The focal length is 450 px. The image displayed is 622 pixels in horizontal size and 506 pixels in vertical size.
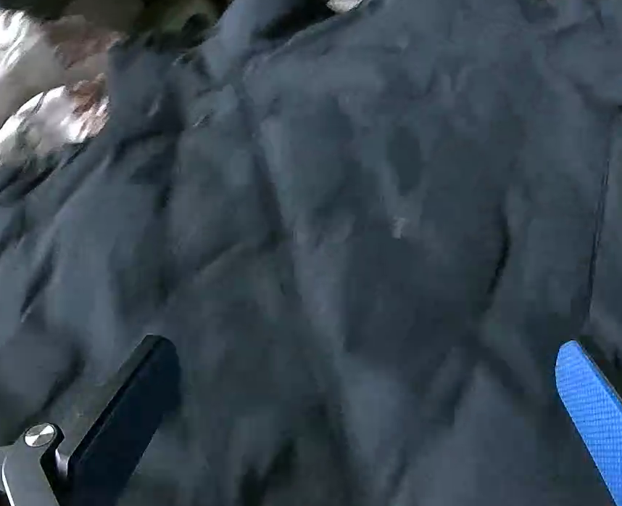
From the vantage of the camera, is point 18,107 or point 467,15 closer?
point 467,15

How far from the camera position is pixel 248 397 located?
0.452 feet

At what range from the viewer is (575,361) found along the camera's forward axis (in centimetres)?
9.1

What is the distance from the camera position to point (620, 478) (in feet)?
0.21

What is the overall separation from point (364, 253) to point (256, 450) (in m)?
0.08

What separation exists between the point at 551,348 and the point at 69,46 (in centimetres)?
70.4

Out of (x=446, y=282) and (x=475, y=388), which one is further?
(x=446, y=282)

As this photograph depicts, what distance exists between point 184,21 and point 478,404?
1567mm

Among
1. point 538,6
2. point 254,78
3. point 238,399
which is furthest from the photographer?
point 254,78

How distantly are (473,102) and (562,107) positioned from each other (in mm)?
46

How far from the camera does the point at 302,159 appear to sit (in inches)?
7.79

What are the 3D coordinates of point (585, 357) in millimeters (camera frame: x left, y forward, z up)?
(-62, 86, -26)

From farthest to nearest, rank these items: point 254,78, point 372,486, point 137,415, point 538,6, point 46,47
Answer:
point 46,47 > point 254,78 > point 538,6 > point 372,486 > point 137,415

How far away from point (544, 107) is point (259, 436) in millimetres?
188

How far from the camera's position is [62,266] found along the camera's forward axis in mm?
196

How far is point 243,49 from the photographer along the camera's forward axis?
1.096 feet

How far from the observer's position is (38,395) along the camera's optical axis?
152mm

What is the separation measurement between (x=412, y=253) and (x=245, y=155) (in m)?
0.10

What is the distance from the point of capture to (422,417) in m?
0.13

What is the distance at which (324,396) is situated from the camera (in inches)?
5.35

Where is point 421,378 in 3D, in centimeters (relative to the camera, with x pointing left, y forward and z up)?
(-3.4, 13.4, -4.1)

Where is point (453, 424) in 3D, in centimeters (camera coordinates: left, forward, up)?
(-4.2, 12.3, -5.3)

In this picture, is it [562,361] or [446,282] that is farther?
[446,282]
